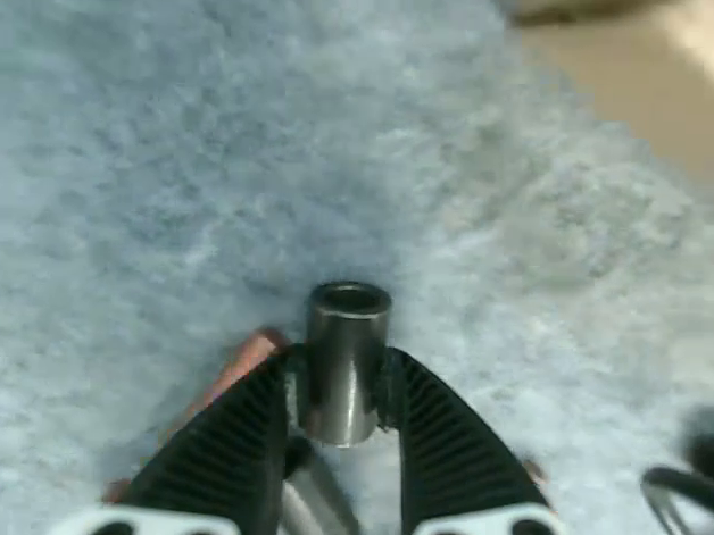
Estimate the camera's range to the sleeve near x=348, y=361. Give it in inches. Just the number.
4.3

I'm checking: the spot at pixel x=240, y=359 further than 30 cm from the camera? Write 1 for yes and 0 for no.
0

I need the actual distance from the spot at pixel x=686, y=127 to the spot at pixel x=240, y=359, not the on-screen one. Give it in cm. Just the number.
11.0

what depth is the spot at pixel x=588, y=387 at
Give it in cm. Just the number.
13.1

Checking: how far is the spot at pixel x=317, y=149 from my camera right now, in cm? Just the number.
10.9

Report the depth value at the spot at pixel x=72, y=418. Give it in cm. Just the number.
14.0

